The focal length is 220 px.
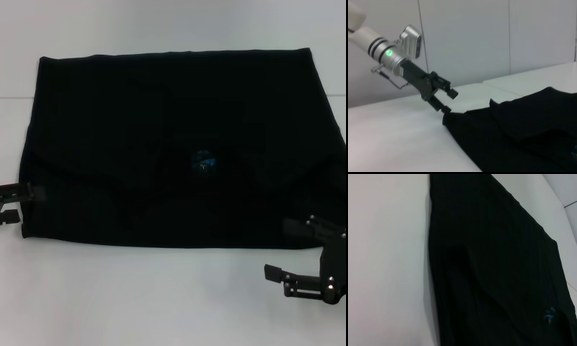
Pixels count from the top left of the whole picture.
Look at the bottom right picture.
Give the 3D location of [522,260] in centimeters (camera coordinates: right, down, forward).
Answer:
(12.4, -0.2, 43.3)

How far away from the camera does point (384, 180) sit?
22.9 centimetres

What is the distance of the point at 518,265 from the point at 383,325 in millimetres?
298

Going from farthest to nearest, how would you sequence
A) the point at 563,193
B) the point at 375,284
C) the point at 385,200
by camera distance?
1. the point at 563,193
2. the point at 385,200
3. the point at 375,284

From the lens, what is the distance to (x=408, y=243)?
0.221 metres

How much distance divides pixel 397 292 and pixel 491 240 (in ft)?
0.672

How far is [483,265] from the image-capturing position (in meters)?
0.300

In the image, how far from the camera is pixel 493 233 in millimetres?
375

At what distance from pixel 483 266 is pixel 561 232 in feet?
2.200

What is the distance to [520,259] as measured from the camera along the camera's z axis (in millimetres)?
426

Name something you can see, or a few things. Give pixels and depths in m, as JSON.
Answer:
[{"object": "shirt", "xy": [491, 263], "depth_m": 0.320}]

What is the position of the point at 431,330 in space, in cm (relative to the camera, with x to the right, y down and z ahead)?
(-2.6, 6.4, 20.3)

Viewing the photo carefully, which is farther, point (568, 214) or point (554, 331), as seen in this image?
point (568, 214)

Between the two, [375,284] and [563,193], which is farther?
[563,193]

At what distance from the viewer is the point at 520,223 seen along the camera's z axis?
0.497 meters

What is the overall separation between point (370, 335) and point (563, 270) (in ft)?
1.947

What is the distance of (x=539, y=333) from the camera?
1.190 feet

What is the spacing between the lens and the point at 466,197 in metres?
0.342
